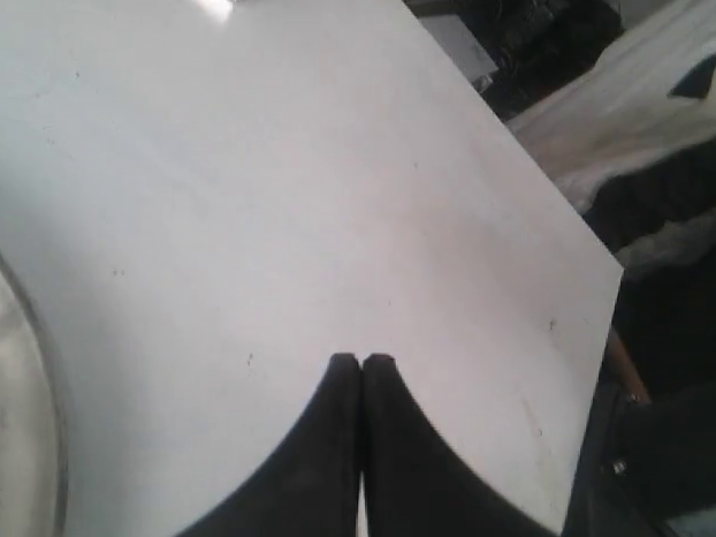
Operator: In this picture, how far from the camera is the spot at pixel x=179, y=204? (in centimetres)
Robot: About 26.0 cm.
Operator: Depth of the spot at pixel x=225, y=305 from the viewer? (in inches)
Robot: Somewhere near 9.8 in.
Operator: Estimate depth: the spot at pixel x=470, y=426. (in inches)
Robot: The spot at pixel x=470, y=426 sits about 12.3 in away.
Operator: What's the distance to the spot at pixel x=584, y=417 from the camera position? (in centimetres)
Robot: Roughly 38.6 cm.
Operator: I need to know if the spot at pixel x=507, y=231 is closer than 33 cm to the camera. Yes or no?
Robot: No
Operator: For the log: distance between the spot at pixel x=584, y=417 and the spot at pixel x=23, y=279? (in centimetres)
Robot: Around 33.9 cm.
